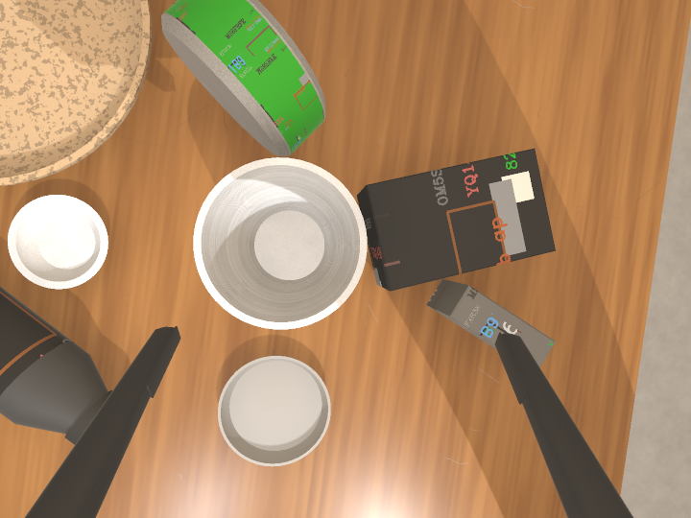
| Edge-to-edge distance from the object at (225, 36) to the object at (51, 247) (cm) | 9.6 |
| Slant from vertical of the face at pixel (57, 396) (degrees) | 57 |
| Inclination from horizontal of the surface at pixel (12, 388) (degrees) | 6 |
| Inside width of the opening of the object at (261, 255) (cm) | 7.0 |
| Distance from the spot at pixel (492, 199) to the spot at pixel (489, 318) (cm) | 6.6 |
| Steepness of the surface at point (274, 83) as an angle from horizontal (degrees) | 33 |
